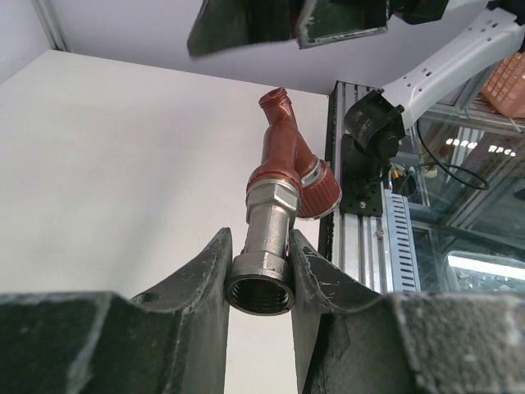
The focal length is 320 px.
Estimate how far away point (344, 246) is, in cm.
48.9
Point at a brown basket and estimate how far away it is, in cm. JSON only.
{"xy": [504, 88], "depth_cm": 73.7}
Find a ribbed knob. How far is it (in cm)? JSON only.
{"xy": [321, 194], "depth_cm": 20.9}
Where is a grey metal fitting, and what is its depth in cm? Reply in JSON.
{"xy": [263, 299], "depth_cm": 12.7}
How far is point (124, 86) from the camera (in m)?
0.712
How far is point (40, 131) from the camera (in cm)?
59.7
